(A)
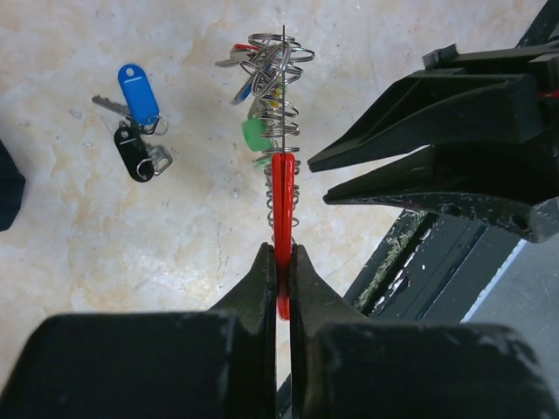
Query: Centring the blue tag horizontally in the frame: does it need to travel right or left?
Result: Right
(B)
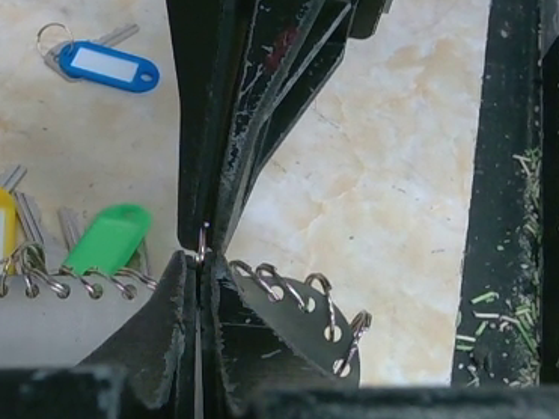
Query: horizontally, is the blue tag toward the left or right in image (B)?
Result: Left
